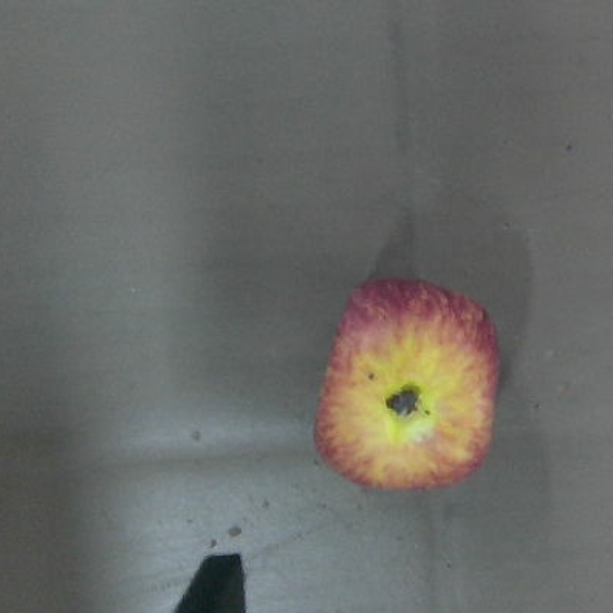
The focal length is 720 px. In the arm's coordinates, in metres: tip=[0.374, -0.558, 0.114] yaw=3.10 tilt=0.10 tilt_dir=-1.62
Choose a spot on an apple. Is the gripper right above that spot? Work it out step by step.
Apple: pixel (407, 398)
Spot straight below the gripper: (439, 464)
Offset right in the image ~ -0.011 m
Offset up in the image ~ 0.034 m
Image right, in the arm's axes = (cos(yaw), sin(yaw)) = (cos(3.10), sin(3.10)) = (-0.999, 0.042)
Image up, in the arm's axes = (-sin(yaw), cos(yaw)) = (-0.042, -0.999)
Move = offset right * image right + offset up * image up = -0.011 * (-0.999, 0.042) + 0.034 * (-0.042, -0.999) = (0.010, -0.034) m
Target = tip + move = (0.374, -0.558) + (0.010, -0.034) = (0.384, -0.592) m
Length of the move = sqrt(0.010**2 + (-0.034)**2) = 0.035 m
Lined up (within 0.02 m)? 0.035 >= 0.02, so no
